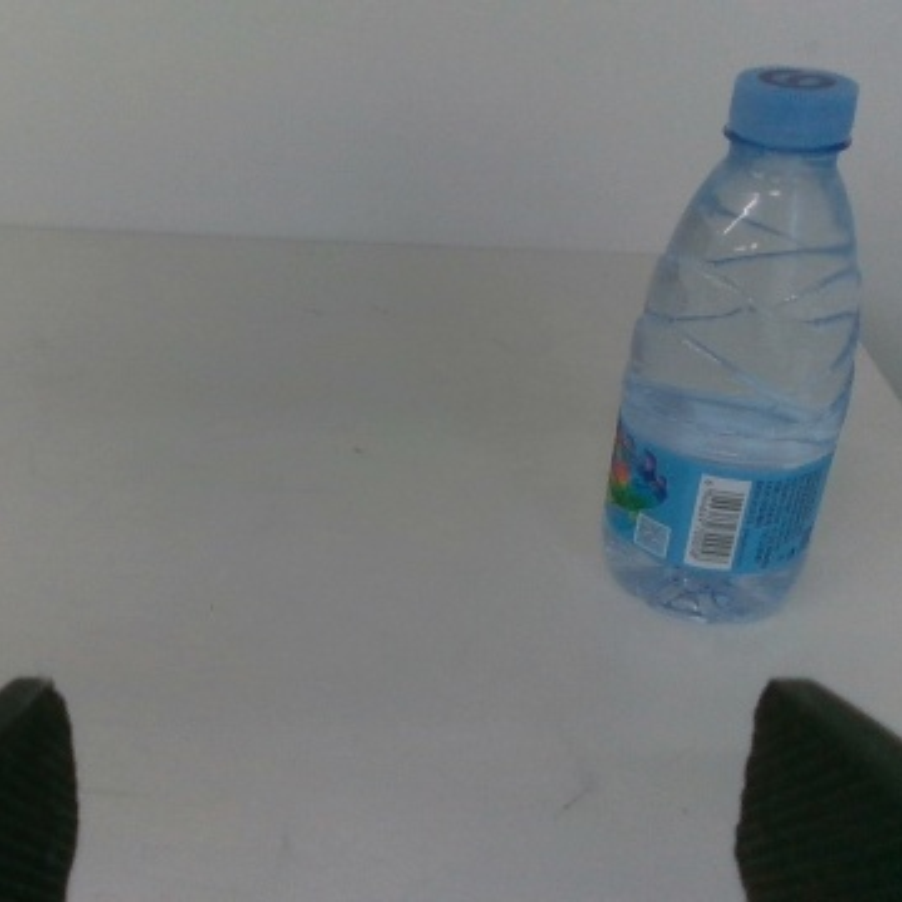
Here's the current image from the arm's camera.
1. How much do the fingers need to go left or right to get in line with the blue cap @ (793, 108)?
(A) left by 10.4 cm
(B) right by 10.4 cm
B
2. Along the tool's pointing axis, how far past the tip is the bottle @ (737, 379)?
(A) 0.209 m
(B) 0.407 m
A
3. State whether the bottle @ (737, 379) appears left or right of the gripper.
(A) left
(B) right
B
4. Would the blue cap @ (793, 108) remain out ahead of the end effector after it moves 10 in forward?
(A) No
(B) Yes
A
